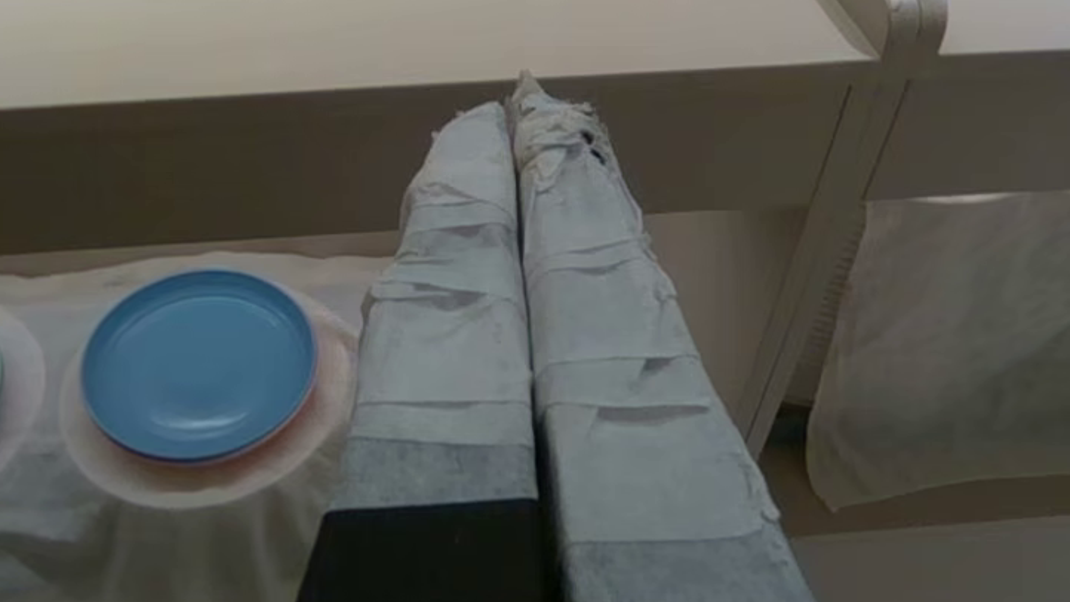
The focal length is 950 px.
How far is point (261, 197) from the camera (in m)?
0.465
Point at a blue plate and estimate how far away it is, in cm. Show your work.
Pixel: (202, 350)
Endpoints: (82, 365), (314, 365)
Span in pixels = 314 - 82 = 232 px
True span: about 19.3 cm
Depth = focal length * true span / span in pixels = 950 * 19.3 / 232 = 79.0 cm
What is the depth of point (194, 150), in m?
0.441
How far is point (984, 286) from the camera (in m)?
0.725
